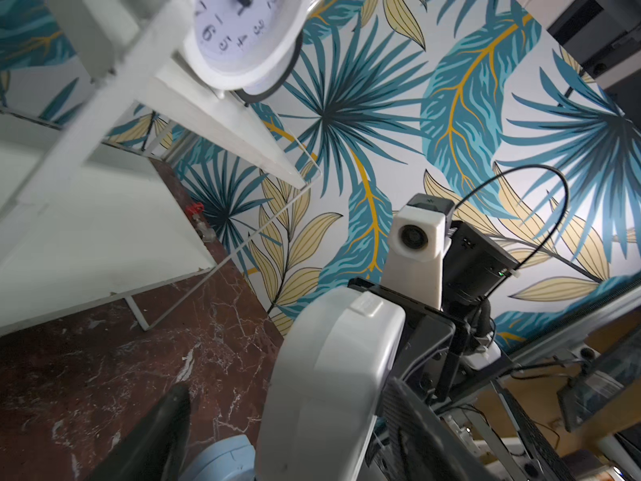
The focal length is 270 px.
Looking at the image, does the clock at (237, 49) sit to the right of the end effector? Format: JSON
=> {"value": false}
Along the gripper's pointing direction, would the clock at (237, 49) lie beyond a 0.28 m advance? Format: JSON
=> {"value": false}
